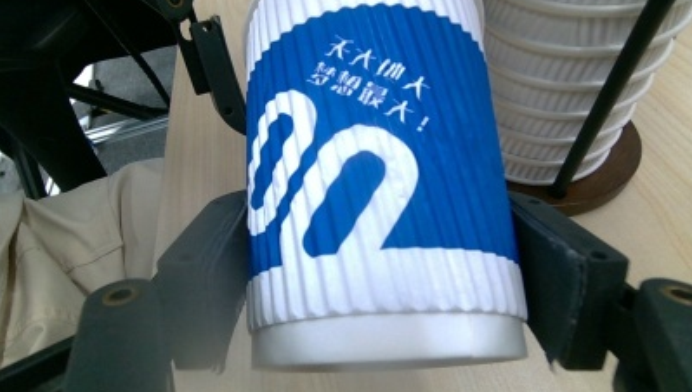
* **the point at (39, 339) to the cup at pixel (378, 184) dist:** 0.29 m
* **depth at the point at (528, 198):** 0.09 m
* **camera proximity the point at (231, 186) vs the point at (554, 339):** the point at (554, 339)
